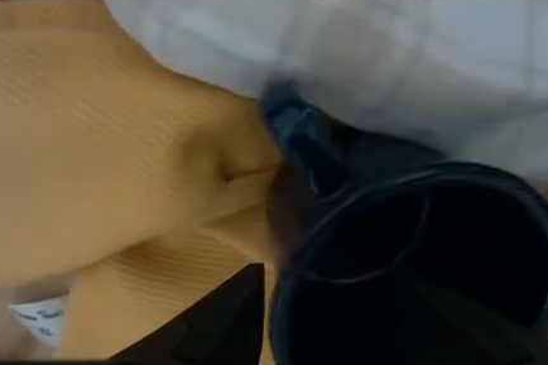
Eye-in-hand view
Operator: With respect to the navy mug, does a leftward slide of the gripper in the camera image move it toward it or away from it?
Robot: Away from it
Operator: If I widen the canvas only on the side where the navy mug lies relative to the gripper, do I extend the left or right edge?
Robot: Right
